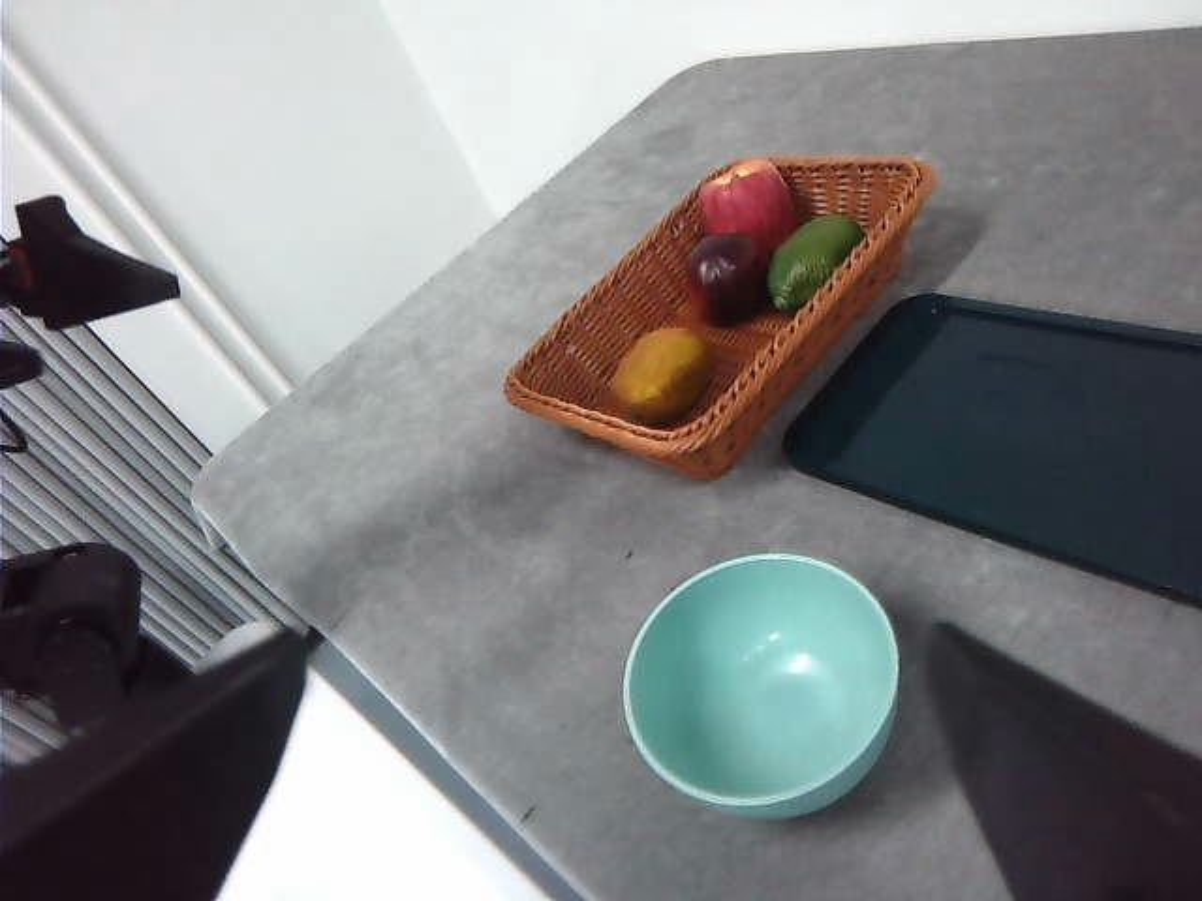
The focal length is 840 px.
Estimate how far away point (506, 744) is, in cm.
45.3
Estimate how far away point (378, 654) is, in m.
0.541
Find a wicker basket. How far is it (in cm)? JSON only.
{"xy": [724, 320], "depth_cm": 61.6}
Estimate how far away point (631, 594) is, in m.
0.493
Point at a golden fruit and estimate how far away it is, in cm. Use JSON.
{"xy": [658, 372], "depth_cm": 54.5}
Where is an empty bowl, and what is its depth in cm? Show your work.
Position in the image: (761, 682)
Edge pixels: (760, 554), (760, 817)
Span in the image = 817 - 554 = 263 px
True span ≈ 11.8 cm
Distance from the camera = focal length · true span / span in the image = 840 · 11.8 / 263 = 37.7 cm
